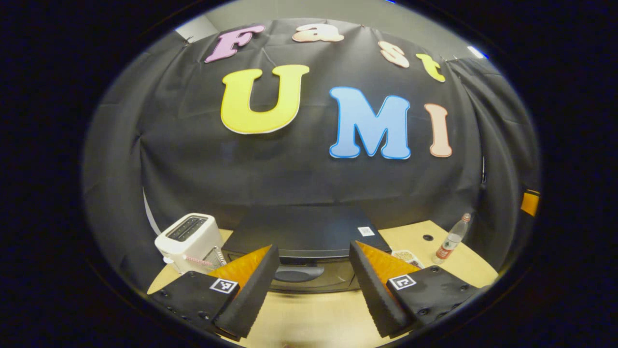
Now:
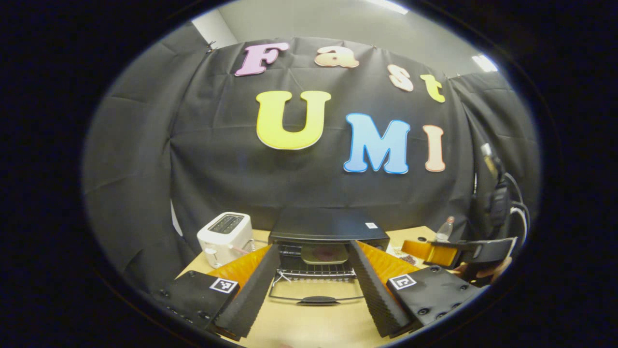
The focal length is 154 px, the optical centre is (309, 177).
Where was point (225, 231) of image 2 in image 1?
[183, 237]
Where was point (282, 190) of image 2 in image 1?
[255, 185]
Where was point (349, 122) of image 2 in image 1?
[334, 97]
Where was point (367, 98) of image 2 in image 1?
[355, 72]
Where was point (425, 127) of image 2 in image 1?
[426, 106]
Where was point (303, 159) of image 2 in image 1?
[279, 145]
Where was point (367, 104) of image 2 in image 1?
[355, 78]
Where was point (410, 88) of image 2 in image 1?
[406, 64]
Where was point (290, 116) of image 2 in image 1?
[260, 94]
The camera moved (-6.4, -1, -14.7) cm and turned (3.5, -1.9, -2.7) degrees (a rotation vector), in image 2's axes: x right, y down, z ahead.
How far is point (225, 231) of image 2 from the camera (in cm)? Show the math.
Match in image 1: (183, 237)
Lens distortion: too large to triangulate
Depth by eye ≈ 41.8 cm
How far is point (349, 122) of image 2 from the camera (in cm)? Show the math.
Match in image 1: (334, 97)
Lens distortion: too large to triangulate
Depth by eye ≈ 66.0 cm
